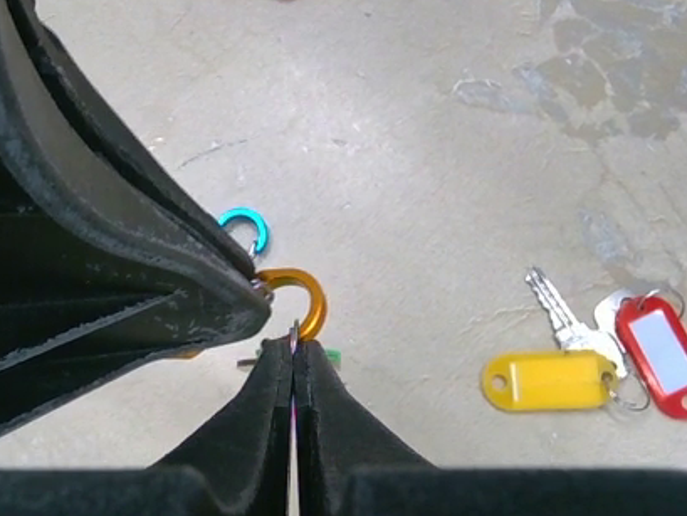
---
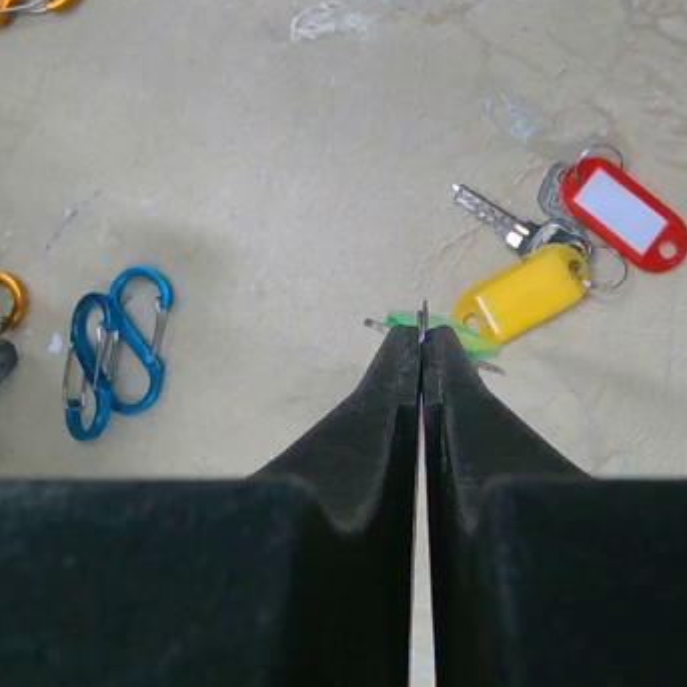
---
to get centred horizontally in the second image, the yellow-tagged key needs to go left.
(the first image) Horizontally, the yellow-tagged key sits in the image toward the right.
